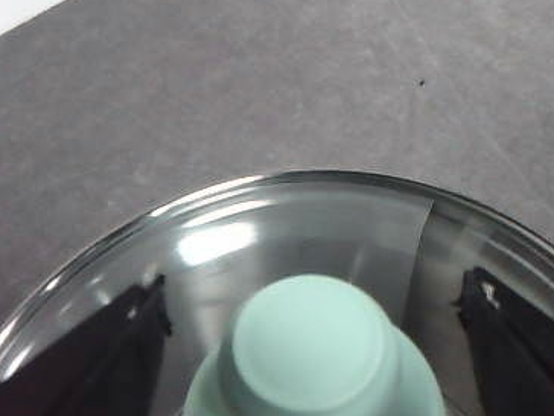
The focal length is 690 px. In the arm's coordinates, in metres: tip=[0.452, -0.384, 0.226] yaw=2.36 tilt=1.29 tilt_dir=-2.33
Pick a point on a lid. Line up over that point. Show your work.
Lid: pixel (402, 240)
Going straight down, the gripper lands at: (320, 293)
Offset right in the picture ≈ 0.019 m
Offset up in the picture ≈ 0.057 m
Picture right, in the arm's axes = (cos(yaw), sin(yaw)) = (cos(2.36), sin(2.36)) = (-0.710, 0.704)
Picture up, in the arm's axes = (-sin(yaw), cos(yaw)) = (-0.704, -0.710)
Move = offset right × picture right + offset up × picture up = 0.019 × (-0.710, 0.704) + 0.057 × (-0.704, -0.710) = (-0.054, -0.027) m
Goal = tip + move = (0.452, -0.384) + (-0.054, -0.027) = (0.398, -0.411) m
Distance to move = √((-0.054)² + (-0.027)²) = 0.060 m
Lined up already (within 0.02 m)? 0.060 ≥ 0.02, so no
